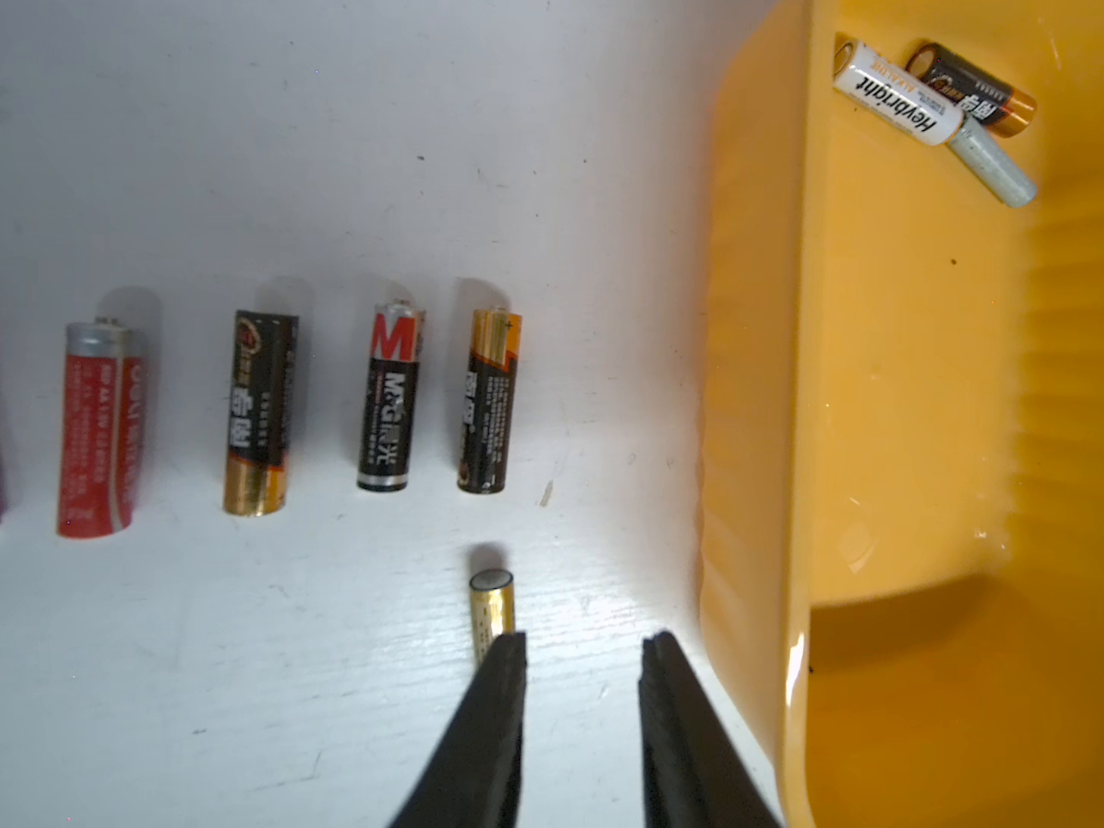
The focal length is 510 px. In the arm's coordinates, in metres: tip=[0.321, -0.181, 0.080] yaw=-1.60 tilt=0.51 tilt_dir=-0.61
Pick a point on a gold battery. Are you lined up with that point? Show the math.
Gold battery: at (491, 586)
Going straight down, the gripper lands at: (525, 525)
Offset right in the image ~ -0.012 m
Offset up in the image ~ -0.012 m
Image right, in the arm's axes = (cos(yaw), sin(yaw)) = (cos(-1.60), sin(-1.60)) = (-0.029, -1.000)
Image up, in the arm's axes = (-sin(yaw), cos(yaw)) = (1.000, -0.029)
Move = offset right * image right + offset up * image up = -0.012 * (-0.029, -1.000) + (-0.012) * (1.000, -0.029) = (-0.012, 0.012) m
Goal = tip + move = (0.321, -0.181) + (-0.012, 0.012) = (0.309, -0.169) m
Length of the move = sqrt((-0.012)**2 + 0.012**2) = 0.017 m
Lined up (within 0.02 m)? 0.017 < 0.02, so yes
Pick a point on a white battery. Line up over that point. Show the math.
White battery: at (869, 79)
Going straight down, the gripper lands at: (525, 525)
Offset right in the image ~ 0.112 m
Offset up in the image ~ 0.135 m
Image right, in the arm's axes = (cos(yaw), sin(yaw)) = (cos(-1.60), sin(-1.60)) = (-0.029, -1.000)
Image up, in the arm's axes = (-sin(yaw), cos(yaw)) = (1.000, -0.029)
Move = offset right * image right + offset up * image up = 0.112 * (-0.029, -1.000) + 0.135 * (1.000, -0.029) = (0.132, -0.116) m
Goal = tip + move = (0.321, -0.181) + (0.132, -0.116) = (0.453, -0.297) m
Length of the move = sqrt(0.132**2 + (-0.116)**2) = 0.176 m
Lined up already (within 0.02 m)? 0.176 >= 0.02, so no
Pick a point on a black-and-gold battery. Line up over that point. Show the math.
Black-and-gold battery: at (264, 356)
Going straight down, the gripper lands at: (525, 525)
Offset right in the image ~ -0.068 m
Offset up in the image ~ 0.051 m
Image right, in the arm's axes = (cos(yaw), sin(yaw)) = (cos(-1.60), sin(-1.60)) = (-0.029, -1.000)
Image up, in the arm's axes = (-sin(yaw), cos(yaw)) = (1.000, -0.029)
Move = offset right * image right + offset up * image up = -0.068 * (-0.029, -1.000) + 0.051 * (1.000, -0.029) = (0.053, 0.067) m
Goal = tip + move = (0.321, -0.181) + (0.053, 0.067) = (0.374, -0.114) m
Length of the move = sqrt(0.053**2 + 0.067**2) = 0.085 m
Lined up already (within 0.02 m)? 0.085 >= 0.02, so no
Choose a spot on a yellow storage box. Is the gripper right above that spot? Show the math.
Yellow storage box: at (985, 378)
Going straight down, the gripper lands at: (525, 525)
Offset right in the image ~ 0.183 m
Offset up in the image ~ 0.040 m
Image right, in the arm's axes = (cos(yaw), sin(yaw)) = (cos(-1.60), sin(-1.60)) = (-0.029, -1.000)
Image up, in the arm's axes = (-sin(yaw), cos(yaw)) = (1.000, -0.029)
Move = offset right * image right + offset up * image up = 0.183 * (-0.029, -1.000) + 0.040 * (1.000, -0.029) = (0.035, -0.184) m
Goal = tip + move = (0.321, -0.181) + (0.035, -0.184) = (0.356, -0.365) m
Length of the move = sqrt(0.035**2 + (-0.184)**2) = 0.187 m
Lined up (within 0.02 m)? 0.187 >= 0.02, so no
